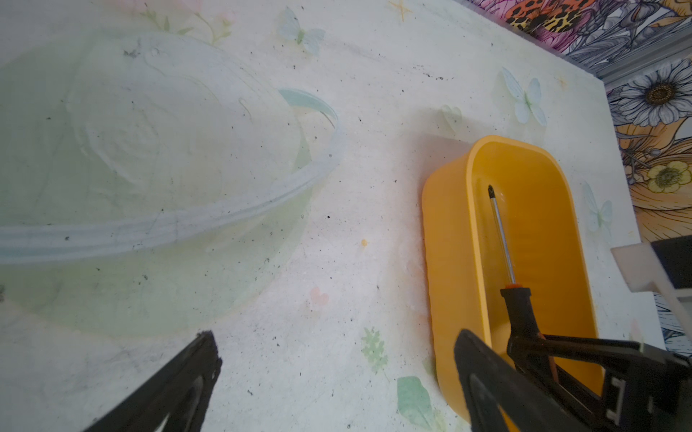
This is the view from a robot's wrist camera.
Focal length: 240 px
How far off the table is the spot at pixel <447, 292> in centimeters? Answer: Around 3 cm
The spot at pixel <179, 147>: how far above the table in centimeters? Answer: Around 0 cm
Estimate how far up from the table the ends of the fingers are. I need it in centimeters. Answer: Around 10 cm
